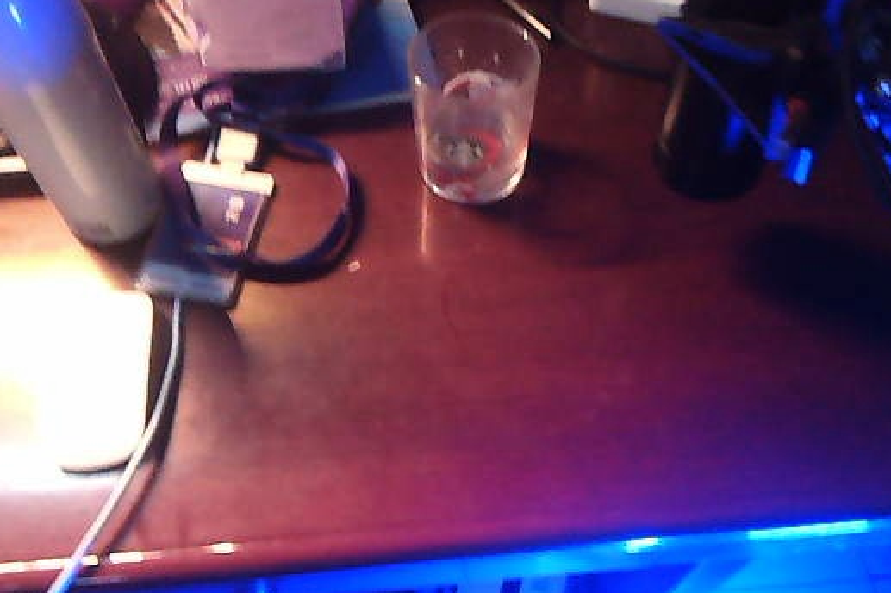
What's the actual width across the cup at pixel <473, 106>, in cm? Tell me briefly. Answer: The span of the cup at pixel <473, 106> from edge to edge is 7.2 cm.
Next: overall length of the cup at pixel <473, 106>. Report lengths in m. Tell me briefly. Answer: In real life, the cup at pixel <473, 106> is about 0.118 m long.
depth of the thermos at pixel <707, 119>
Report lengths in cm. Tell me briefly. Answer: The thermos at pixel <707, 119> sits 41.2 cm from the camera.
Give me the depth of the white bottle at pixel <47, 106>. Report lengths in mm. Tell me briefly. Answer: The range from the camera to the white bottle at pixel <47, 106> is 403 mm.
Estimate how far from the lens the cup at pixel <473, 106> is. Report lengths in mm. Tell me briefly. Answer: The range from the camera to the cup at pixel <473, 106> is 454 mm.
